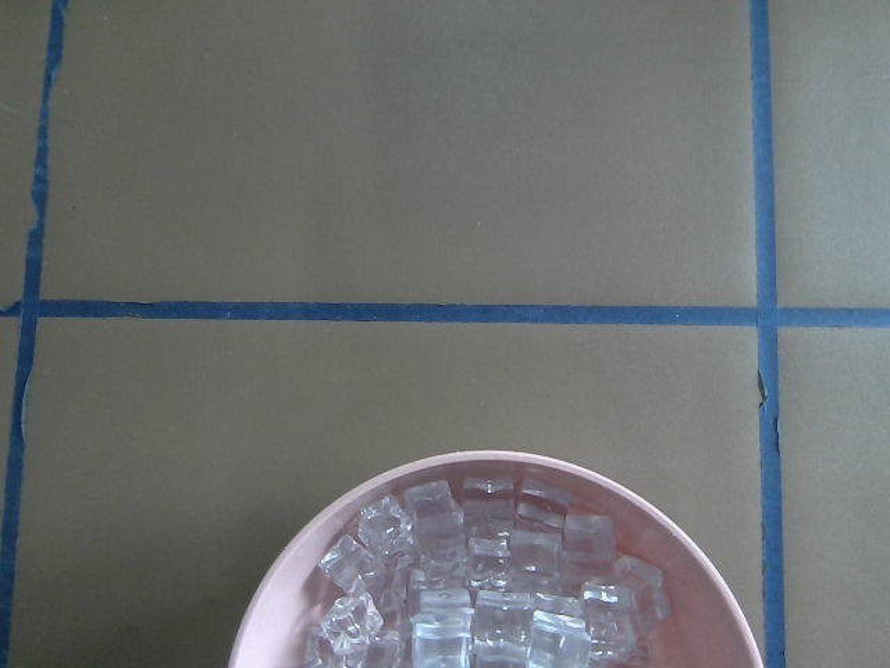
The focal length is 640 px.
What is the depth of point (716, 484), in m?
0.34
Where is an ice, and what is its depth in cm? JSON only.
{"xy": [561, 640], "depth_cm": 27.8}
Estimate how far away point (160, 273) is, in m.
0.36
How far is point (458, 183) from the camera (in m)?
0.36
